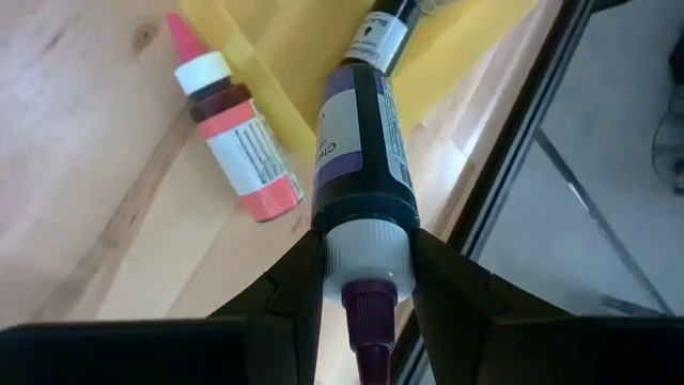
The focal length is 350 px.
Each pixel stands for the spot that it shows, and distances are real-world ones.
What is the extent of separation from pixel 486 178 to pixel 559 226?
78.81 inches

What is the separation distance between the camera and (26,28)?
0.540ft

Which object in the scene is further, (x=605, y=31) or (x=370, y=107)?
(x=605, y=31)

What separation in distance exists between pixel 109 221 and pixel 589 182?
251.9 centimetres

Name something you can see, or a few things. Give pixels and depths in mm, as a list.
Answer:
- small purple-capped bottle (361,160): 112 mm
- red-capped dropper bottle (232,135): 186 mm

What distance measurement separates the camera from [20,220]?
170mm

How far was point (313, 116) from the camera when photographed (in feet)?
0.790

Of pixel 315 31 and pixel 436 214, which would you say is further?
pixel 436 214

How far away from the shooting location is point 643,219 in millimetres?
2497

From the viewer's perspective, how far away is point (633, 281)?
8.211 feet

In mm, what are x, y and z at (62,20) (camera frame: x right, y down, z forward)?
(-137, -83, 171)

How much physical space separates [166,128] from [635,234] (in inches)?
125.20

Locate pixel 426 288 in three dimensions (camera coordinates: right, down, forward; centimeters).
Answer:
(2.1, 2.4, 8.6)

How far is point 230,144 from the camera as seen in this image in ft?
0.613

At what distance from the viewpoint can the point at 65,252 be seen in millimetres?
181

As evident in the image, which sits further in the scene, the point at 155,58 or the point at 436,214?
the point at 436,214

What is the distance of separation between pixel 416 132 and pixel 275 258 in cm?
15.2

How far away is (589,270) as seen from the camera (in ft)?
7.180
